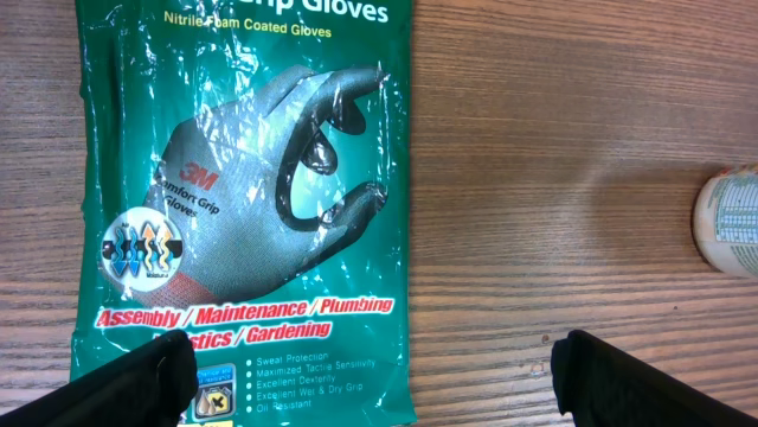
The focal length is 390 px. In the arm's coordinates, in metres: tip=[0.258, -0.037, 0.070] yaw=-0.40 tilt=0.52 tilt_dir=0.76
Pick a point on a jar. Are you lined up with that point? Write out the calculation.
Jar: pixel (728, 222)
Going straight down, the gripper lands at: (340, 295)
Gap right in the picture ≈ 0.214 m
Gap up in the picture ≈ 0.032 m
Picture right, in the arm's axes = (cos(yaw), sin(yaw)) = (cos(-0.40), sin(-0.40)) = (0.921, -0.389)
Picture up, in the arm's axes = (-sin(yaw), cos(yaw)) = (0.389, 0.921)
Move = gap right · picture right + gap up · picture up = 0.214 · (0.921, -0.389) + 0.032 · (0.389, 0.921) = (0.210, -0.054) m
Goal = tip + move = (0.258, -0.037) + (0.210, -0.054) = (0.468, -0.091) m
Distance to move = √(0.210² + (-0.054)²) = 0.217 m
Lined up (within 0.02 m)? 0.217 ≥ 0.02, so no
